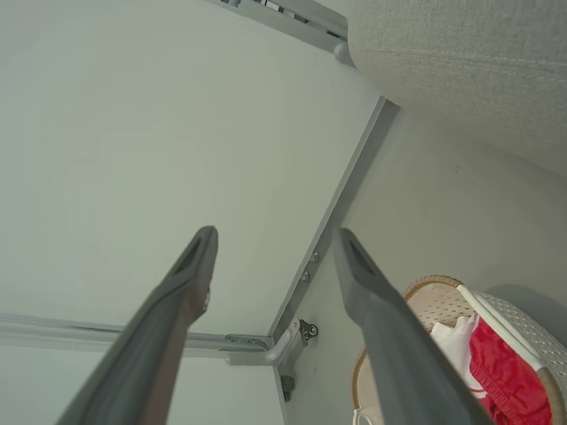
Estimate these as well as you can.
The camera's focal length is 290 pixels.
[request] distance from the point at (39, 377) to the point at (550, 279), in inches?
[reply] about 41.7 in
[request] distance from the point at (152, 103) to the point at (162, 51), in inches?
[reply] about 4.3 in
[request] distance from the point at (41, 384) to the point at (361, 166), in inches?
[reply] about 39.7 in
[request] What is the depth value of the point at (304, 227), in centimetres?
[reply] about 85.8 cm
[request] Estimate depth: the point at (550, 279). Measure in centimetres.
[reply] about 39.5 cm
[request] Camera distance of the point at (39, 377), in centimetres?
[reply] about 66.8 cm
